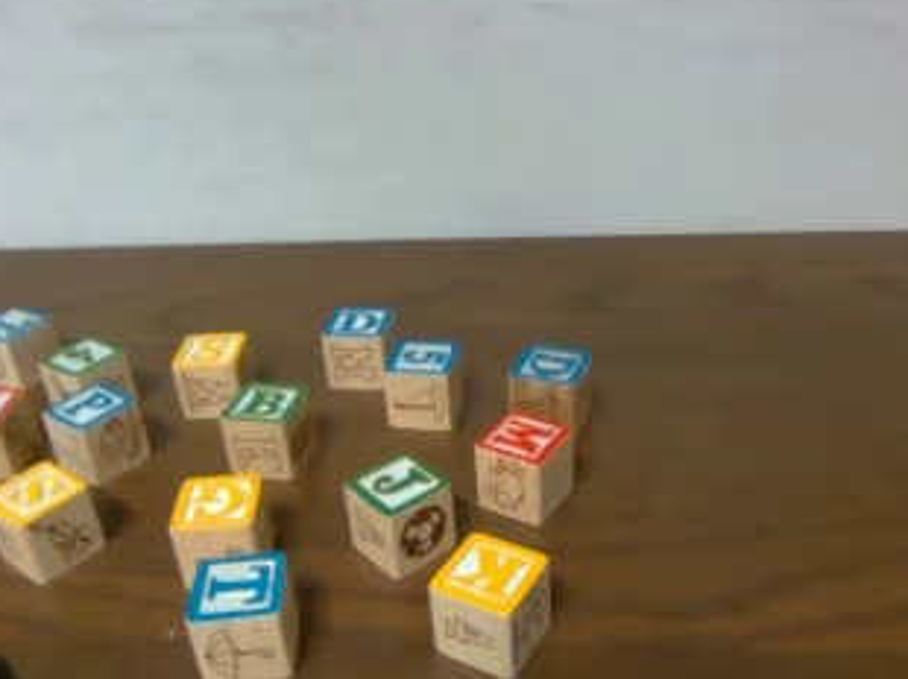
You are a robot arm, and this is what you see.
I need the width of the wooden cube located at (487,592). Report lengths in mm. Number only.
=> 43
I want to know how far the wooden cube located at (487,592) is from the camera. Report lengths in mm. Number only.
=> 301
